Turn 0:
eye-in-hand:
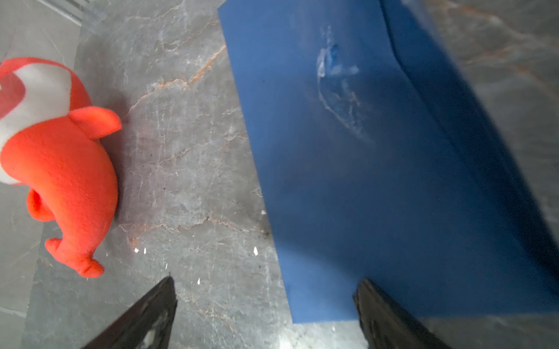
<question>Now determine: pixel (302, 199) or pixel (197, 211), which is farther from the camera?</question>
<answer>pixel (197, 211)</answer>
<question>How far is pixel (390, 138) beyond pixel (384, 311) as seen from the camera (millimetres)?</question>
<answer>24</answer>
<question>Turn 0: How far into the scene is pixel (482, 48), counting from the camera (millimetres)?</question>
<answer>85</answer>
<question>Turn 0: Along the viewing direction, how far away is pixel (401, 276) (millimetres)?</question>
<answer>90</answer>
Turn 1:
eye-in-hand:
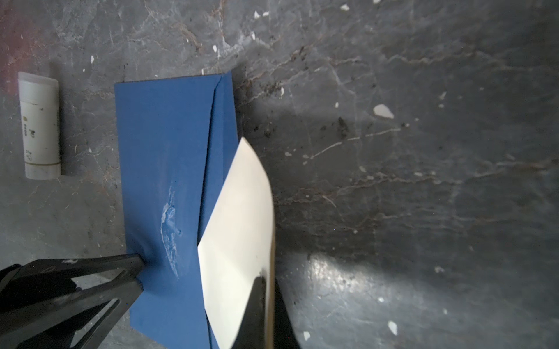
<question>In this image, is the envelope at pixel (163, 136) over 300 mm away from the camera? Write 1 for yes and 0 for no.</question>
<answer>0</answer>
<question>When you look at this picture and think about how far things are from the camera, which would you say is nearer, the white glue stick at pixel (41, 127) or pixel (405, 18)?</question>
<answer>pixel (405, 18)</answer>
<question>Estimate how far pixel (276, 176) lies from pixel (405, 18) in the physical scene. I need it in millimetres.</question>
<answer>93</answer>
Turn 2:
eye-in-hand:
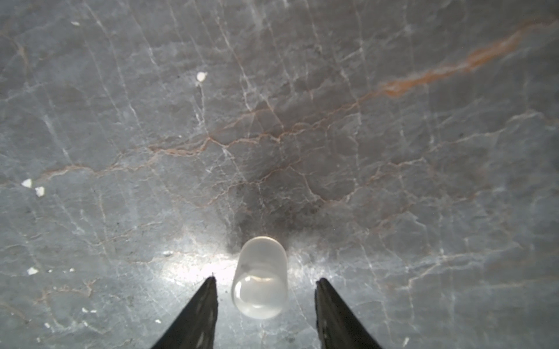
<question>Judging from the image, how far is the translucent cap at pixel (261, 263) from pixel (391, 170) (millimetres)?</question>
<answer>73</answer>
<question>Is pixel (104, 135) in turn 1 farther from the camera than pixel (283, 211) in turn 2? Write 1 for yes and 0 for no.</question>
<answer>1</answer>
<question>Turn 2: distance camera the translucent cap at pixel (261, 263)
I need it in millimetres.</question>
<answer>86</answer>
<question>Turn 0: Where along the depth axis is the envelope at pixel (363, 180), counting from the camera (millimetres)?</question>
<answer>100</answer>
